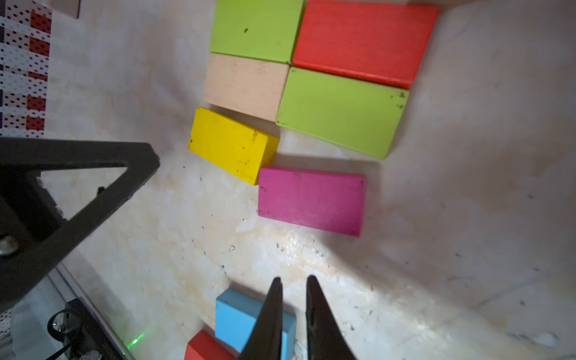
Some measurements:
Question: Would choosing the yellow block seen at (x=231, y=144) be an error if the request was for whichever of the yellow block seen at (x=231, y=144) and the red rectangular block seen at (x=361, y=40) is further right in the image?
Answer: yes

Question: Which way does the red rectangular block seen at (x=361, y=40) slide in the picture if it's pulled toward the yellow block seen at (x=231, y=144), right or left?
Answer: left

